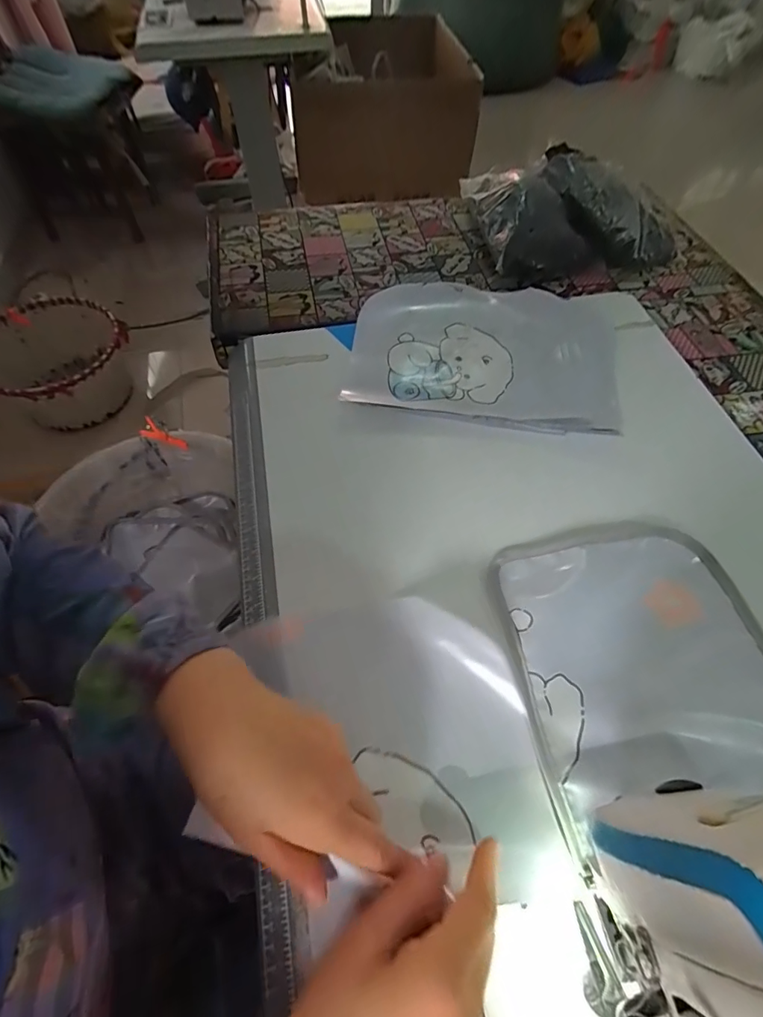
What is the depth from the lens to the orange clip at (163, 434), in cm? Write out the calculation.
Opposite edges: (144, 419), (187, 447)
True size parallel to the image plane ≈ 9.5 cm
Apparent size = √((187 − 144)² + (447 − 419)²) = 51 px
Focal length ≈ 460 px
Depth = focal length × true size / apparent size = 460 × 9.5 / 51 = 85.7 cm
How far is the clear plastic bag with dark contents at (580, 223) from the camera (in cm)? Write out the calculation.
Opposite edges: (479, 230), (670, 231)
True size parallel to the image plane ≈ 27.2 cm
Apparent size = √((670 − 479)² + (231 − 230)²) = 191 px
Depth = focal length × true size / apparent size = 460 × 27.2 / 191 = 65.5 cm
